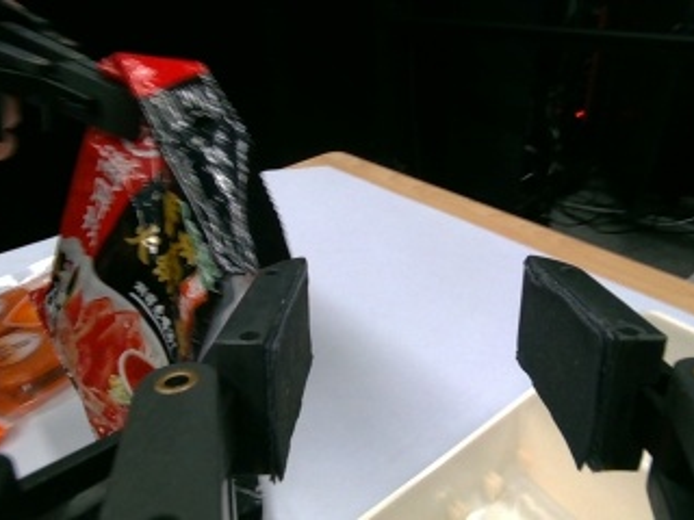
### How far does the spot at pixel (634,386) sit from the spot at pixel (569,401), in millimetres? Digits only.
13

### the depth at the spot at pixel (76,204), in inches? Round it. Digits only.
10

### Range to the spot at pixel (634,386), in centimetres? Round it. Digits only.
7

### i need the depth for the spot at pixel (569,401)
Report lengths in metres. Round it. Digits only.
0.08

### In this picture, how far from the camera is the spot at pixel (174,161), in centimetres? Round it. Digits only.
20

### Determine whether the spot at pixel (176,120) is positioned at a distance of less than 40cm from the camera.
Yes

